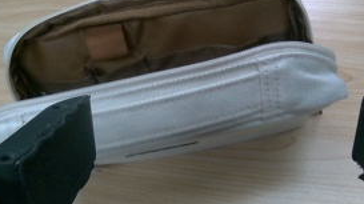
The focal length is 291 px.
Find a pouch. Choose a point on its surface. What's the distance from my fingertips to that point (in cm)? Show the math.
Where the fingertips would meet: pixel (222, 106), depth ≈ 11.2 cm
Pouch: pixel (184, 110), depth ≈ 15.5 cm
Forward = object depth - fingertip depth = 15.5 - 11.2 = 4.3 cm
Right of the fingertips ≈ -1.7 cm
Down from the fingertips ≈ 0.5 cm
Straight-line distance = √(forward² + right² + down²) = √(4.3² + (-1.7)² + 0.5²) = 4.7 cm
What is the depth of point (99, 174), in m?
0.23
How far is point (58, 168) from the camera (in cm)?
7.2
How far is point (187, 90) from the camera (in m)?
0.15
